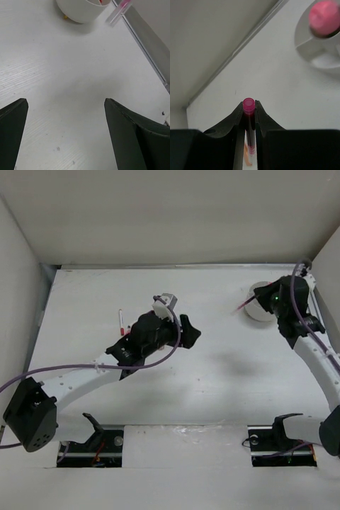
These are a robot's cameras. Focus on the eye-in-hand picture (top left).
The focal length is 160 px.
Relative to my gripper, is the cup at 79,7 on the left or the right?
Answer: right
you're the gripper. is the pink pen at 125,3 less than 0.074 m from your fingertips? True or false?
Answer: False
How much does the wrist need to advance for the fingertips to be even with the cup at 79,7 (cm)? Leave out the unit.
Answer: 32.8
